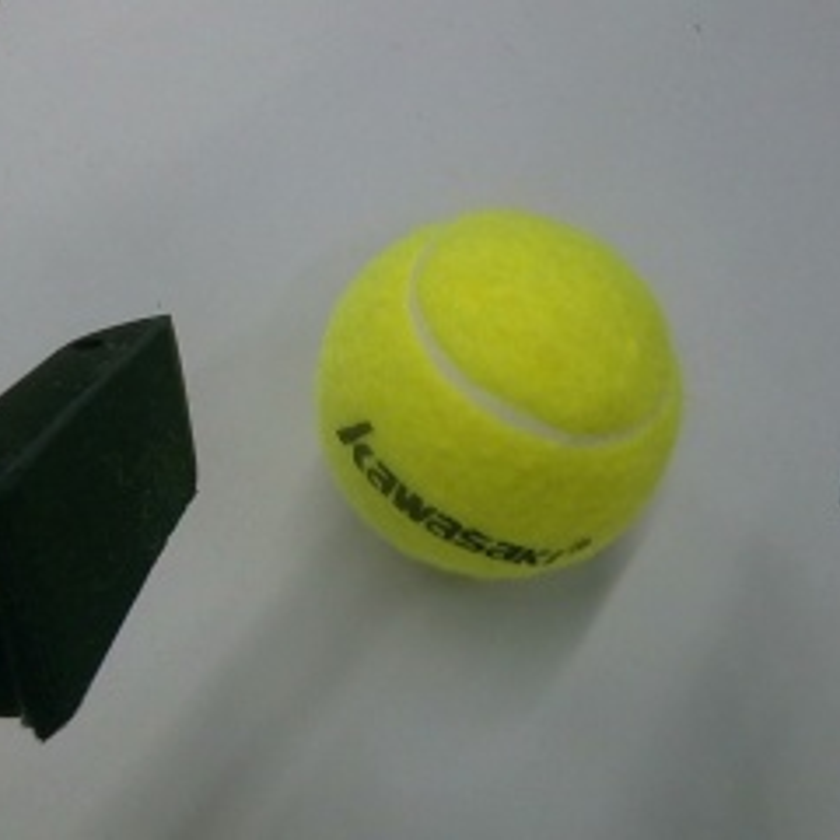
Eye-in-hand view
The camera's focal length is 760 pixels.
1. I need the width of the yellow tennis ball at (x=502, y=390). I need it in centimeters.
6.0 centimeters, roughly.
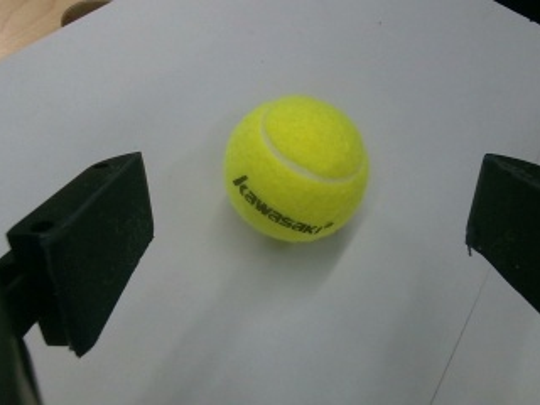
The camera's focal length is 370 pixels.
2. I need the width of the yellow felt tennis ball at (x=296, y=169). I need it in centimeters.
6.1 centimeters, roughly.
